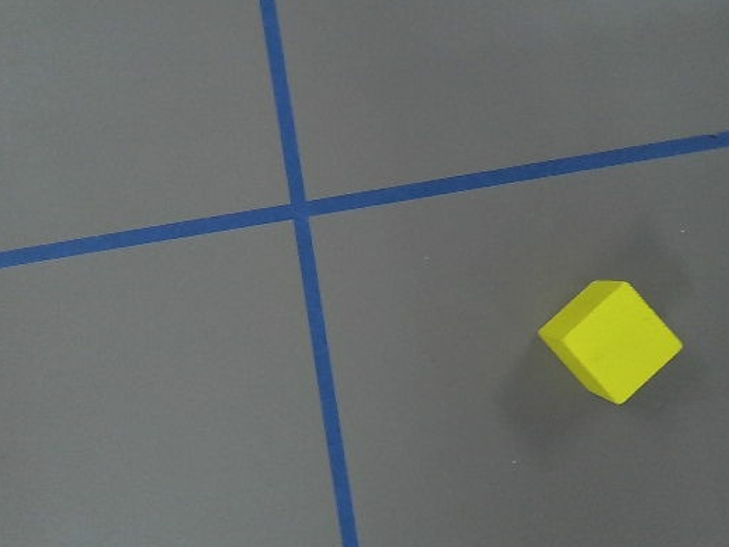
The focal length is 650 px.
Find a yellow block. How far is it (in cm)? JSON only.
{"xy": [610, 339], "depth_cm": 36.9}
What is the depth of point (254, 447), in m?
0.410
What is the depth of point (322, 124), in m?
0.417
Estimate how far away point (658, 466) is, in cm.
42.1
